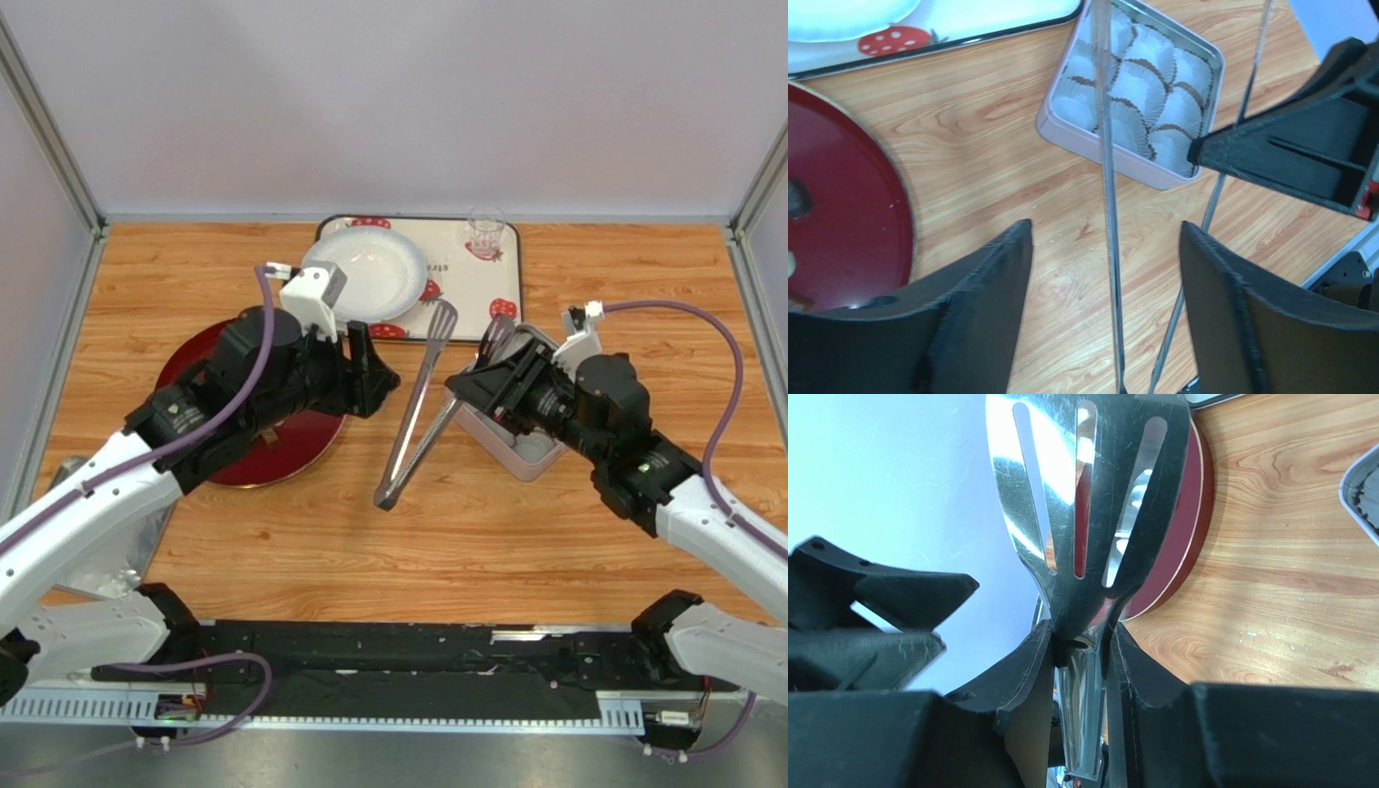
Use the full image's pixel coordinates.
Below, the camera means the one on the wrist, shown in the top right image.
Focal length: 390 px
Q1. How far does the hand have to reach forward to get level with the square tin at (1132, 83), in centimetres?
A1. about 30 cm

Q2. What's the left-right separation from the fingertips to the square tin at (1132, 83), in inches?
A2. right: 1 in

